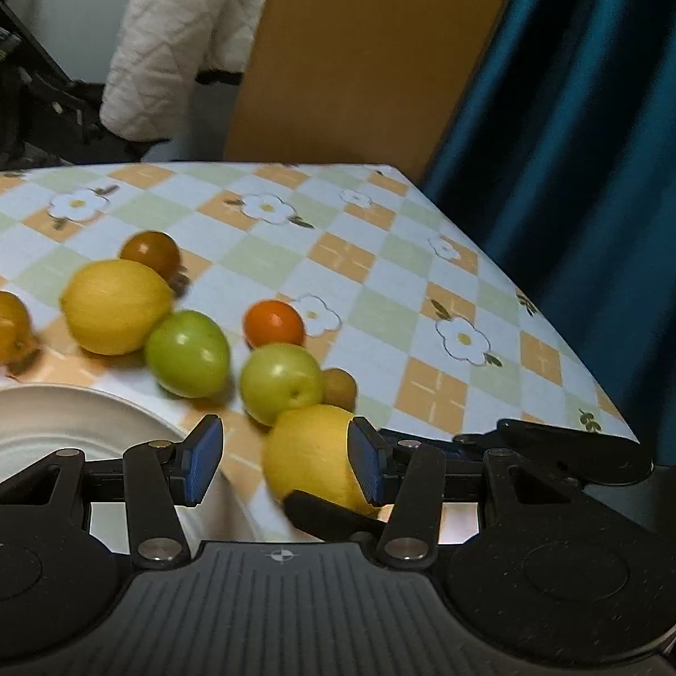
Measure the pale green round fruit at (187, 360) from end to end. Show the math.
True size ~ 4.7 cm
Edges: (187, 310), (187, 397)
Size in pixels = 397 - 310 = 87 px
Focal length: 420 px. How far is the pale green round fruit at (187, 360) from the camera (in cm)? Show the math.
Distance = focal length * true size / size in pixels = 420 * 4.7 / 87 = 22.7 cm
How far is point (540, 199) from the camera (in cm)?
46.6
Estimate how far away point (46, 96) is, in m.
0.653
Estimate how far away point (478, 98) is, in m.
0.491
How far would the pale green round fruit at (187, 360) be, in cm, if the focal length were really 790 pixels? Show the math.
Distance = focal length * true size / size in pixels = 790 * 4.7 / 87 = 42.7 cm
